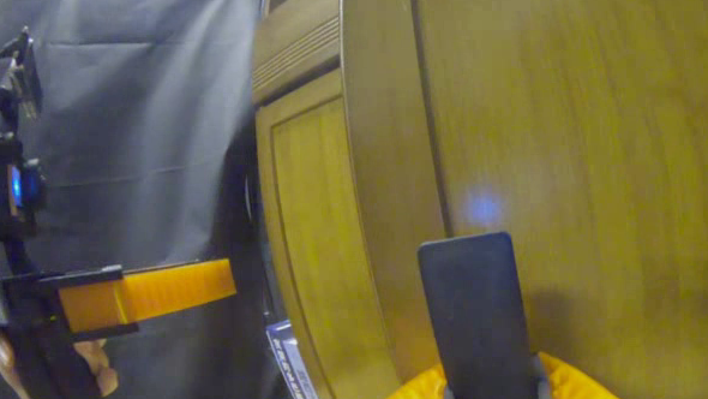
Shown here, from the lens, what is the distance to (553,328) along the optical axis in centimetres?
13.8

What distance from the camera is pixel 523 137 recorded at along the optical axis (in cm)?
14.5

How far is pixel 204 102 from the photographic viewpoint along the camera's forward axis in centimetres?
99.3

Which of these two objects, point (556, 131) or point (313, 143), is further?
point (313, 143)

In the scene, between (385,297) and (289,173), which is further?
(289,173)

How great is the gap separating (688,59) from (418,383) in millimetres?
207

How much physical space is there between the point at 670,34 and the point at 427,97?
0.129 metres

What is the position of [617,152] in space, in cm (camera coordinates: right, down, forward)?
(10.8, -2.4, 13.2)

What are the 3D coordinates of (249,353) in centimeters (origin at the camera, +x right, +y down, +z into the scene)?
(-33.8, 48.0, 100.3)

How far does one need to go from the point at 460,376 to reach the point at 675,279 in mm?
110

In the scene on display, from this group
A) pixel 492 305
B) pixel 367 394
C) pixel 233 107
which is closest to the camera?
pixel 492 305

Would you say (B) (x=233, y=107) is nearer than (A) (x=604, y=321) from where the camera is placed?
No

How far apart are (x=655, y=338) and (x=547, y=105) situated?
0.435 feet

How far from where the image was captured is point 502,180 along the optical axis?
0.149 meters

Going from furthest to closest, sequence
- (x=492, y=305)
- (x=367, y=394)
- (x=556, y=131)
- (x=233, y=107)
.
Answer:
(x=233, y=107) > (x=367, y=394) > (x=556, y=131) > (x=492, y=305)

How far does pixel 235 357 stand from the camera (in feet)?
3.251

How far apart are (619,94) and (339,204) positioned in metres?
0.290

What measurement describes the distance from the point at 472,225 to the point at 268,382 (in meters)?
1.074

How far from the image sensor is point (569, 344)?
5.32 inches

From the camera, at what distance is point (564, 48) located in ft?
0.456

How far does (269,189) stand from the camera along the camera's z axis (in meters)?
0.468

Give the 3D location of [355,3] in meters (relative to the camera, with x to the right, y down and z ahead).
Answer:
(-0.008, -0.109, 0.170)

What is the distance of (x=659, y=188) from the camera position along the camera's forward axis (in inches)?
4.94
